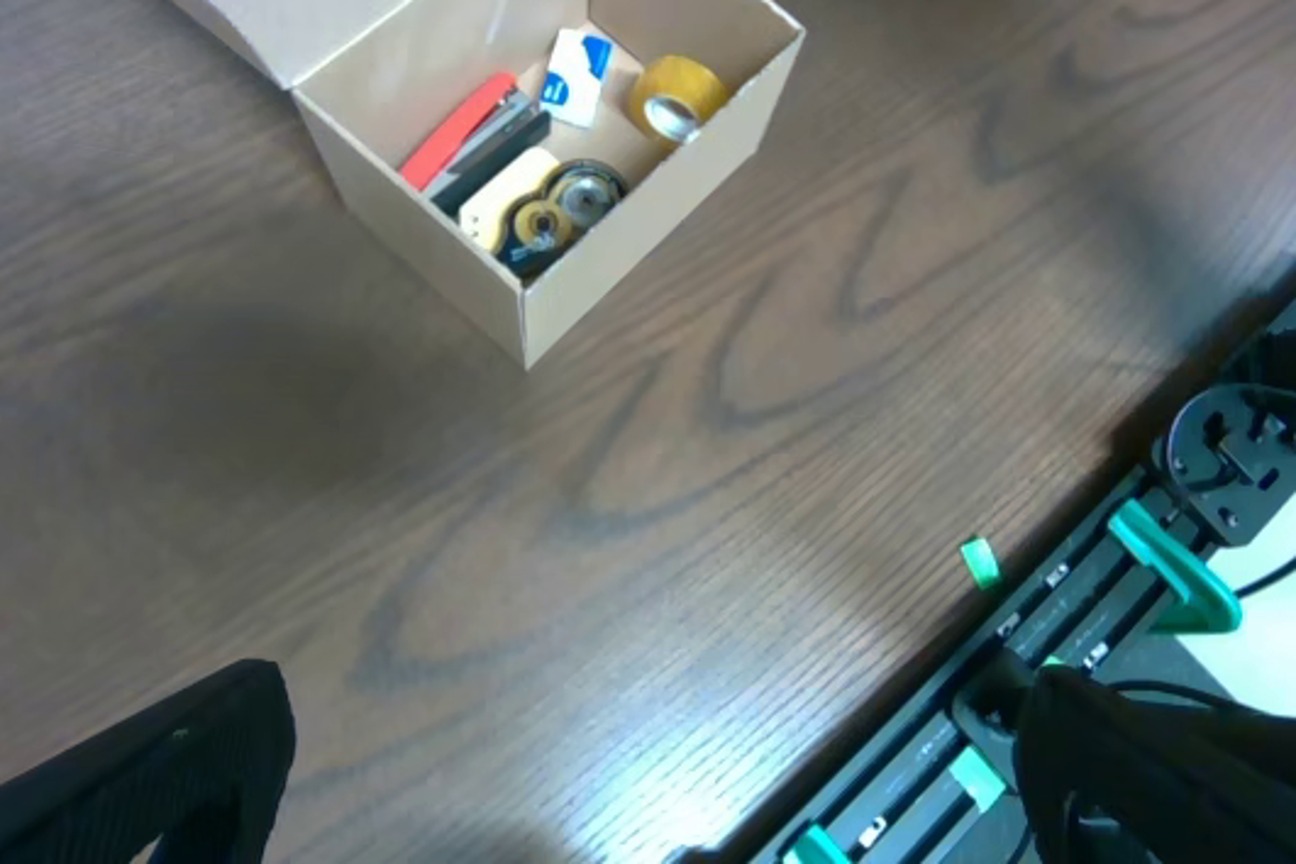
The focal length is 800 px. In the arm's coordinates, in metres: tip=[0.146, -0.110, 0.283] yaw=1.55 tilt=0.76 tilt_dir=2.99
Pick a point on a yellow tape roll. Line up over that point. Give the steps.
Yellow tape roll: pixel (677, 93)
Going straight down, the gripper lands at: (568, 673)
Error right in the picture ≈ 0.043 m
Error up in the picture ≈ 0.289 m
Picture right, in the arm's axes = (cos(yaw), sin(yaw)) = (cos(1.55), sin(1.55)) = (0.021, 1.000)
Picture up, in the arm's axes = (-sin(yaw), cos(yaw)) = (-1.000, 0.021)
Move = error right * picture right + error up * picture up = 0.043 * (0.021, 1.000) + 0.289 * (-1.000, 0.021) = (-0.288, 0.049) m
New position = tip + move = (0.146, -0.110) + (-0.288, 0.049) = (-0.142, -0.061) m
Distance to move = sqrt((-0.288)^2 + 0.049^2) = 0.292 m
Lined up already (within 0.02 m)? 0.292 >= 0.02, so no
